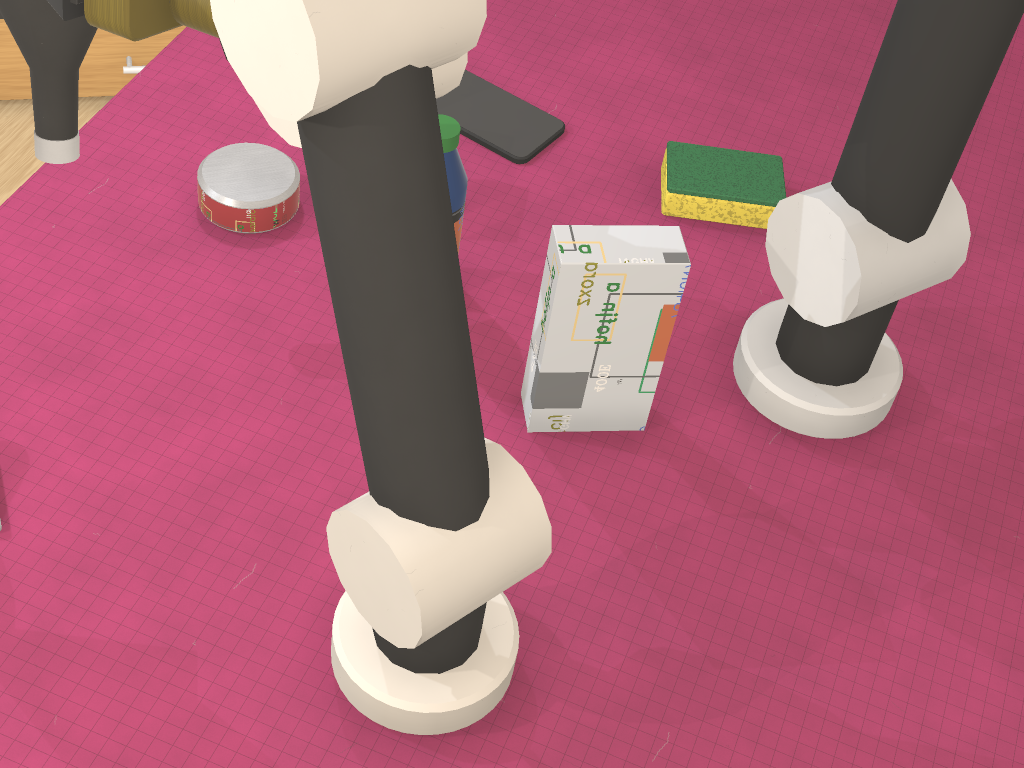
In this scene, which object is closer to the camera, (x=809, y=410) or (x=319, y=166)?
(x=319, y=166)

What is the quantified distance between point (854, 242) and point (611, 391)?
0.685 ft

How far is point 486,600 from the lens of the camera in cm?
89.7

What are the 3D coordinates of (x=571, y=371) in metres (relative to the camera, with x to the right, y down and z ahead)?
(0.043, -0.009, 1.097)

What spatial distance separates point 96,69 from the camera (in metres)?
2.315

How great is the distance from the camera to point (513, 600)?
1.035 metres

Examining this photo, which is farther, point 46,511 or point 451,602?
point 46,511

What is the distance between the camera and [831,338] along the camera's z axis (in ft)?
3.713

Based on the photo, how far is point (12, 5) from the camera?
3.127ft

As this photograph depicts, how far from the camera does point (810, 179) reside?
1401 millimetres

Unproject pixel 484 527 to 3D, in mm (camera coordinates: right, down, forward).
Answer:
(-16, 83, 867)

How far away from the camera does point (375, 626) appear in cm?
90.4

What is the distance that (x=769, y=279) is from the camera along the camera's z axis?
4.256 feet

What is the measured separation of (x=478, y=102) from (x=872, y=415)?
487mm

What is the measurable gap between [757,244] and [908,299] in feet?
0.455

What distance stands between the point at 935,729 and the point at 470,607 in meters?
0.346

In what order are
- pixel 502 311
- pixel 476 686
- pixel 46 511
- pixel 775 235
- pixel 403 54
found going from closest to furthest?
pixel 403 54, pixel 476 686, pixel 46 511, pixel 775 235, pixel 502 311
